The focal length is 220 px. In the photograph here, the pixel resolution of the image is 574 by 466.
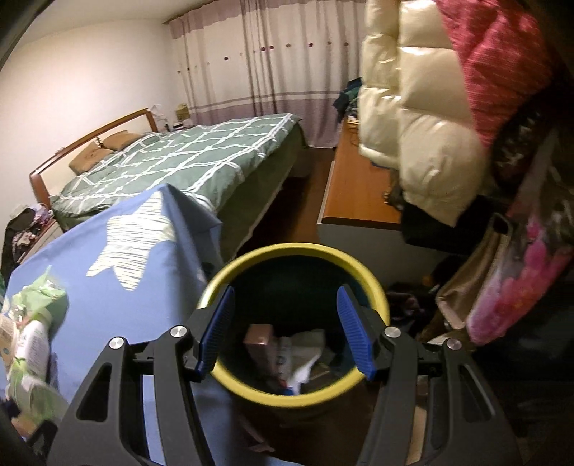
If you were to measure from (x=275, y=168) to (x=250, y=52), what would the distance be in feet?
6.98

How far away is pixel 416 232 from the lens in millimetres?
361

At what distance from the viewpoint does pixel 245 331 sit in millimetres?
355

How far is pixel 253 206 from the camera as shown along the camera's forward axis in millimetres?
1193

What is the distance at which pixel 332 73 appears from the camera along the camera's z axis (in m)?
2.14

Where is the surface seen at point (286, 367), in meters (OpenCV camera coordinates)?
(0.003, 0.256, 0.373)

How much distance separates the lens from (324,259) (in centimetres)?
32.8

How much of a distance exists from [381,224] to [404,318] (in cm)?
32.0

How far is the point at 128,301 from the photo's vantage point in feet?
0.72

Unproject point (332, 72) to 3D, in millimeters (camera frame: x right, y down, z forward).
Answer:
(587, -2003, 2141)

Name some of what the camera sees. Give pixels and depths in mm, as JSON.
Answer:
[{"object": "green checked cover", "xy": [186, 157], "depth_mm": 1251}, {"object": "wooden desk", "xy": [358, 193], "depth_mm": 689}]

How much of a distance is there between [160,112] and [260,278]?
3.48 metres

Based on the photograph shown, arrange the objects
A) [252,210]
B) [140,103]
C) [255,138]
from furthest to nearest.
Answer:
[140,103], [255,138], [252,210]

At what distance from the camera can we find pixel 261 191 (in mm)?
1279

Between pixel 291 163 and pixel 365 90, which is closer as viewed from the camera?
pixel 365 90

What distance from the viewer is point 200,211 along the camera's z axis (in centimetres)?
51.5

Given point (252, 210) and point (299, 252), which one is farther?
point (252, 210)

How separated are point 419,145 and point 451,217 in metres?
0.10
